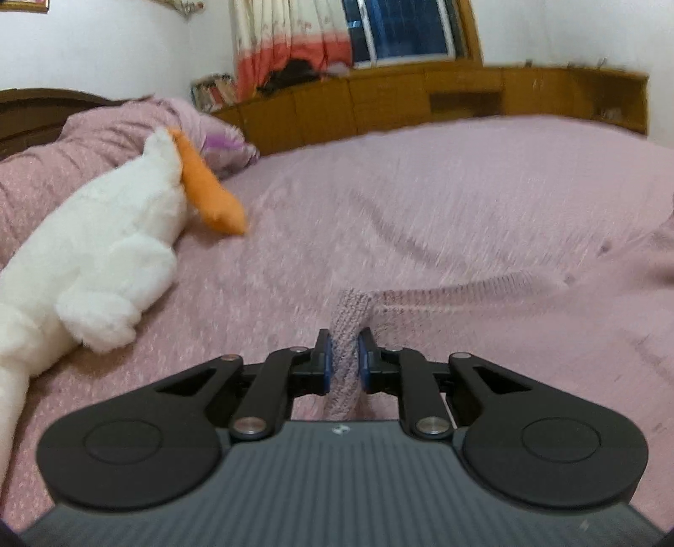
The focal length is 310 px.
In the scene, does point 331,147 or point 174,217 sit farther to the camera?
point 331,147

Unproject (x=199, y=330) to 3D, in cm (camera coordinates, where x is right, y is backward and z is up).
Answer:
(-14.9, -30.2, -7.2)

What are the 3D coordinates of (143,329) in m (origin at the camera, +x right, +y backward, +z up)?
(-0.241, -0.321, -0.083)

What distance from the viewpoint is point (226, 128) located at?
1218 millimetres

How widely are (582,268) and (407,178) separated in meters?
0.42

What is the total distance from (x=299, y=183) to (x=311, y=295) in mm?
493

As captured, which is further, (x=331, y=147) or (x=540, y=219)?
(x=331, y=147)

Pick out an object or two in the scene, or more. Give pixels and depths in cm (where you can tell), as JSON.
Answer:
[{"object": "pink flowered bedspread", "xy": [442, 189], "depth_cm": 51.8}, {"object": "bunched pink quilt", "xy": [105, 139], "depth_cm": 58.8}, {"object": "orange beak", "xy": [212, 196], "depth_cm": 54.5}, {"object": "mauve knit sweater", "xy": [463, 290]}]

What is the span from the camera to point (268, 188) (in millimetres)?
782

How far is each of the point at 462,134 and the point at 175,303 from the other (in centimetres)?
102.0

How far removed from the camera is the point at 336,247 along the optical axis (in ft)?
1.33

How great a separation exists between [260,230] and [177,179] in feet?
0.71

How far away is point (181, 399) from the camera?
64mm

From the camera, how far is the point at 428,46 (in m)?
2.35

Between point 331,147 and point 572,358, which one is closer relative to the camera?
point 572,358

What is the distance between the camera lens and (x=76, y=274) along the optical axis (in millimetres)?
278

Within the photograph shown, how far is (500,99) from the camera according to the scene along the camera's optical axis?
2.07 meters

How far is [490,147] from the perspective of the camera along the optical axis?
0.75 meters
